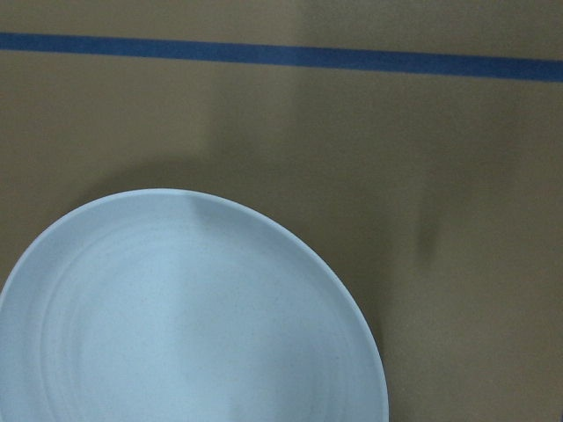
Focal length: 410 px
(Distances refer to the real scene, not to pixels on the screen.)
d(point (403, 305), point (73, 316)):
20 centimetres
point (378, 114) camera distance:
21 centimetres
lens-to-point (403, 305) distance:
22 centimetres
